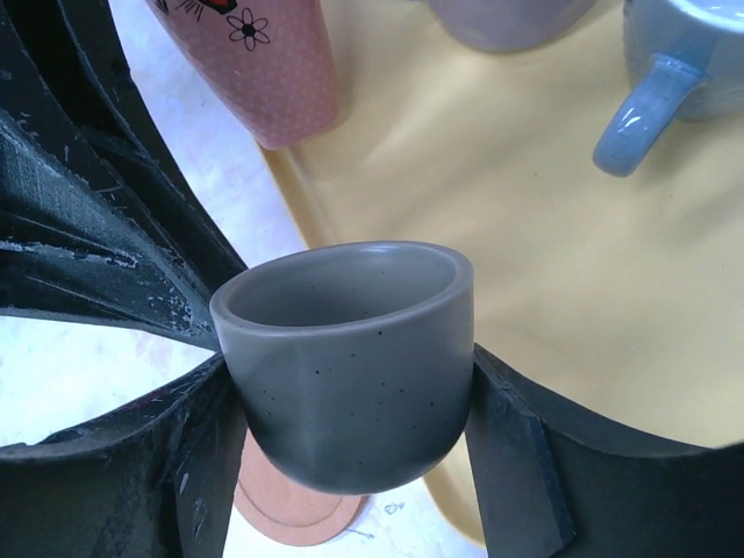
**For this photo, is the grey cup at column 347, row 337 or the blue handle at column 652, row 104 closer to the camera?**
the grey cup

